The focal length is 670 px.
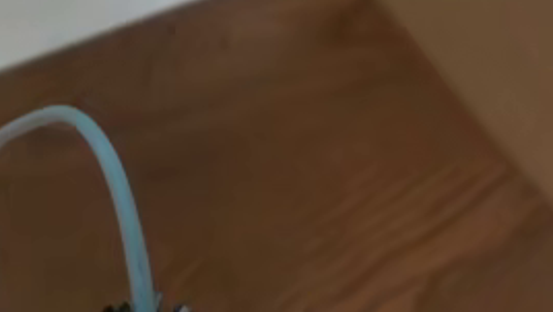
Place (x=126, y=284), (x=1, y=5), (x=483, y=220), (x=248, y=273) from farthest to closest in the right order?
(x=483, y=220), (x=248, y=273), (x=126, y=284), (x=1, y=5)

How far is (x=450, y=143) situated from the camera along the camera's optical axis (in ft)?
2.276

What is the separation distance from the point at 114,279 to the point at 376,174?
264mm

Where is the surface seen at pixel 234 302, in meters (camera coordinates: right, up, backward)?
(-0.036, -0.119, -0.552)

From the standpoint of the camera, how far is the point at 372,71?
0.712m

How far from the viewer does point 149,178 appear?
1.914 feet

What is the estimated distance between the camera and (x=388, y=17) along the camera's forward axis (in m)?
0.736

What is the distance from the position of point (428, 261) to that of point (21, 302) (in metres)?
0.348

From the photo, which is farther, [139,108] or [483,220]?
[483,220]

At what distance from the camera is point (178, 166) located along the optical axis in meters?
0.597

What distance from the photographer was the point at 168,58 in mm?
650

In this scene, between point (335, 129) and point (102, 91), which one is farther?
point (335, 129)

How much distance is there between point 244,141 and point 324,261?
12.9 cm

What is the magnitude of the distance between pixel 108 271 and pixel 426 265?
275 millimetres

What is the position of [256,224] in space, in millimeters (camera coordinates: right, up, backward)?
(-19, -59, -593)

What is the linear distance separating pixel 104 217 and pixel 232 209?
0.368 feet

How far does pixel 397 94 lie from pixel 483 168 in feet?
0.349

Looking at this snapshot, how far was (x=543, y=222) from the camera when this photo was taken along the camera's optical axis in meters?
0.678

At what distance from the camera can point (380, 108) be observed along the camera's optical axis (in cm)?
69.2

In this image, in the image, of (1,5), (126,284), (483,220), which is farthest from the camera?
(483,220)

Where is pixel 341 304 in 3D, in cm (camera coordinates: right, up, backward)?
(5.0, -12.2, -57.9)

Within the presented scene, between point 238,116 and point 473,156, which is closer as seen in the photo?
point 238,116

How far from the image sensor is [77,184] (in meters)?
0.560
